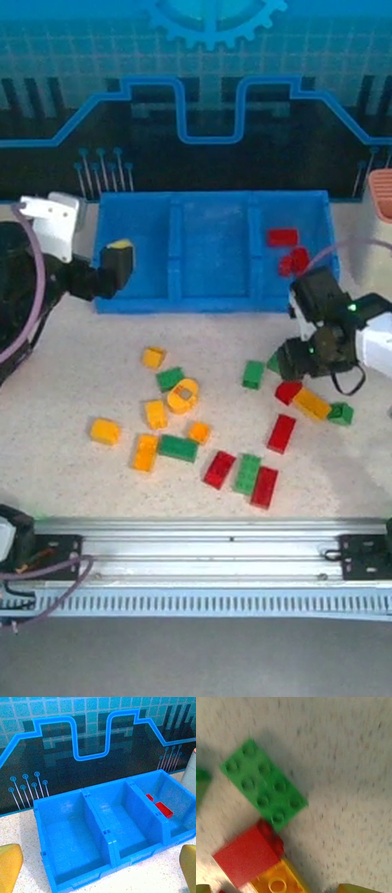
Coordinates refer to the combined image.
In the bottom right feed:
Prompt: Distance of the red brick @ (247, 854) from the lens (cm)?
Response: It's about 15.2 cm away.

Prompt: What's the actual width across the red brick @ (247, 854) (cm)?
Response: Maybe 3.1 cm.

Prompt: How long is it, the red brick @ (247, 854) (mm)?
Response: Maybe 46 mm.

